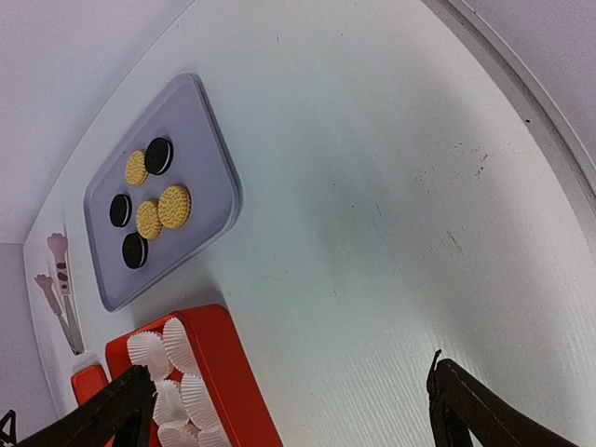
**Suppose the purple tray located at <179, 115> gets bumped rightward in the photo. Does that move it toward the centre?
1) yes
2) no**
1

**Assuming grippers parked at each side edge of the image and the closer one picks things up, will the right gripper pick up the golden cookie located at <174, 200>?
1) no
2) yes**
1

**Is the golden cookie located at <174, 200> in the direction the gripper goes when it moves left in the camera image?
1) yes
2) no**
1

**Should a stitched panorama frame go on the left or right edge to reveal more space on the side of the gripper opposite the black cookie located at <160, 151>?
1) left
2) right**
2

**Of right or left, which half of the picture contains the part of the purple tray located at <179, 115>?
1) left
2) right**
1

